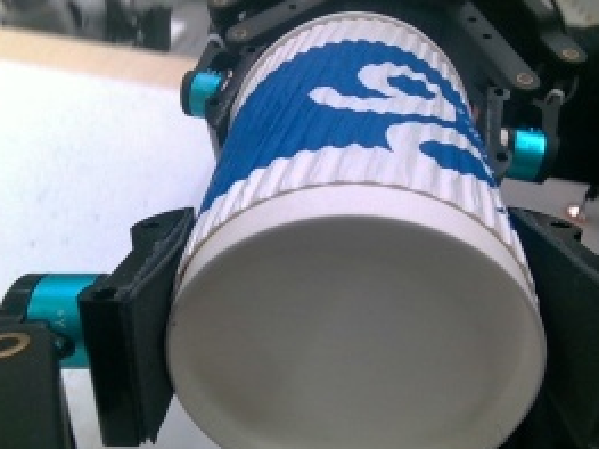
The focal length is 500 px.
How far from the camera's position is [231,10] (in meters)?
0.184

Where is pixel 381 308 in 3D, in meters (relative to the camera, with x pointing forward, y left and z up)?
(0.075, -0.012, -0.013)

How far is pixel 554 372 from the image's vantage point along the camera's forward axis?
84mm

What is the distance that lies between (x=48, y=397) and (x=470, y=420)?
62 mm

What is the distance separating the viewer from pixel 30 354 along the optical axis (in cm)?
6.4

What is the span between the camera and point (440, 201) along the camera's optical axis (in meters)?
0.073

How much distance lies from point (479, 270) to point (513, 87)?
10.6 centimetres

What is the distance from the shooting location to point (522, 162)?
5.88 inches

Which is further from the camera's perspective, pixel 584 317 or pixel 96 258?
pixel 96 258

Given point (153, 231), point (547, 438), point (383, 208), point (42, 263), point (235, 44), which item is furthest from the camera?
point (42, 263)

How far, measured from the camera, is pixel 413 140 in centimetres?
8.3

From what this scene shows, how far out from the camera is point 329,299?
0.075m

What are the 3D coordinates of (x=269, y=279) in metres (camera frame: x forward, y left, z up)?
(0.074, 0.004, -0.008)

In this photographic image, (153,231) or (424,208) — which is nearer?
(424,208)

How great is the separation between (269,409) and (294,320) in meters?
0.018

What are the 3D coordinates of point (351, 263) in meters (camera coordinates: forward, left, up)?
(0.072, -0.008, -0.006)

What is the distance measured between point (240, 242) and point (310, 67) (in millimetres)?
56

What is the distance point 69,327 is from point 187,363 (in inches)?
0.78

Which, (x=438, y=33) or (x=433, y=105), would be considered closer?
(x=433, y=105)

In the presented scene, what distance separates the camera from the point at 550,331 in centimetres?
8.6

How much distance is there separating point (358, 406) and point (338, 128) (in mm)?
47

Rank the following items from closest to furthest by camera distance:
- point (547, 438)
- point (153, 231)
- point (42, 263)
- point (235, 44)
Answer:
point (153, 231) < point (235, 44) < point (547, 438) < point (42, 263)

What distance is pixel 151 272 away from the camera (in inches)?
3.11
